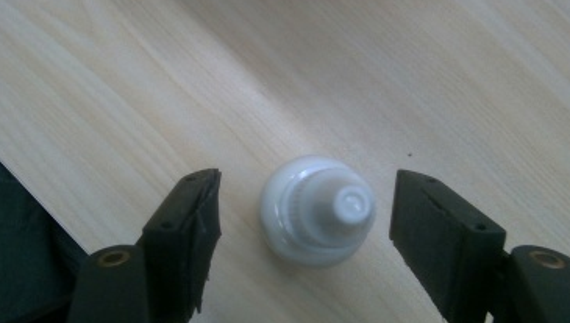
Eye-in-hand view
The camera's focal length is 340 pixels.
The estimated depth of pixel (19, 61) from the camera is 5.5 inches.
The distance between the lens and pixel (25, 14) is 5.6 inches.
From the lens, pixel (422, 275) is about 3.3 inches away.
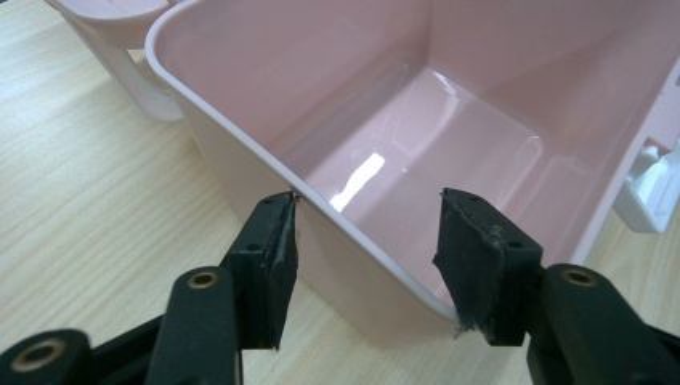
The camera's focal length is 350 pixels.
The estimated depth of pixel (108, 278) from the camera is 8.1 inches.
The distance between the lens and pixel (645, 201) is 5.0 inches.
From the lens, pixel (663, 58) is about 7.0 inches away.
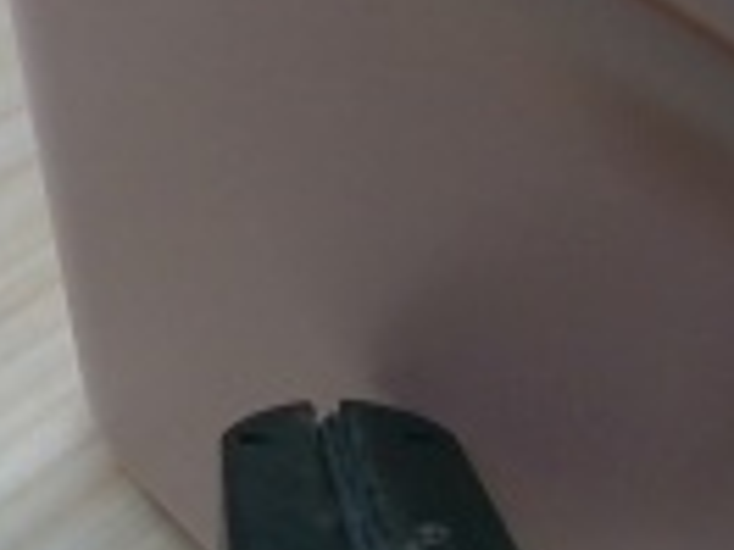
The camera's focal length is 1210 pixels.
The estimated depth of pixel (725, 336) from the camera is 3.0 inches.
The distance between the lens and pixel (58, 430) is 7.3 inches.
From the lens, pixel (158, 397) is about 6.4 inches away.
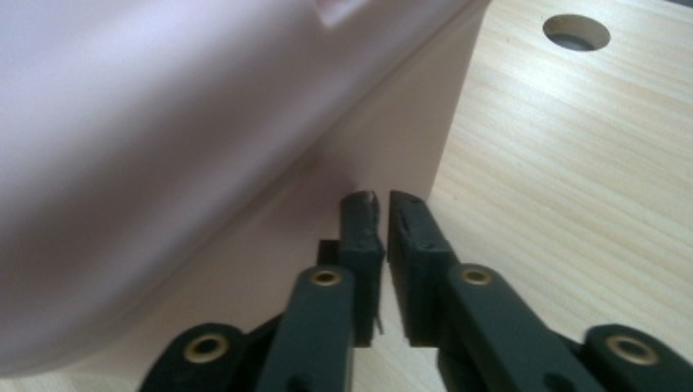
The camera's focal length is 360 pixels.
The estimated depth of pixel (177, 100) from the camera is 2.5 inches.
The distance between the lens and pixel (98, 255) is 2.4 inches.
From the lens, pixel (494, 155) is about 8.8 inches away.
